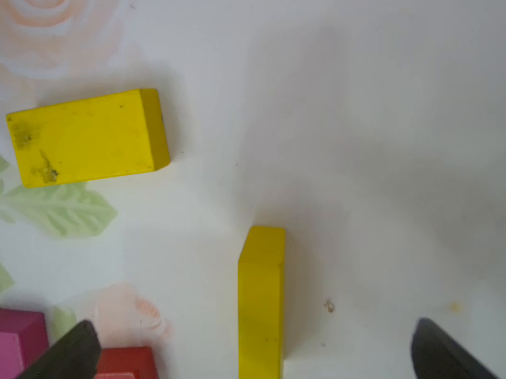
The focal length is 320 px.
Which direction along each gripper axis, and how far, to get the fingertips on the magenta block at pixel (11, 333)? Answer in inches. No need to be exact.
left by 5 / down by 2 / forward by 1
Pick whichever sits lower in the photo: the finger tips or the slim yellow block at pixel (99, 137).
the finger tips
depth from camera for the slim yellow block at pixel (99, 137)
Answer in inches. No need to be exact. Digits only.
5
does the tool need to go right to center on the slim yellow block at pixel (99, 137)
no
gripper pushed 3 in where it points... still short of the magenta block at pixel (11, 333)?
no
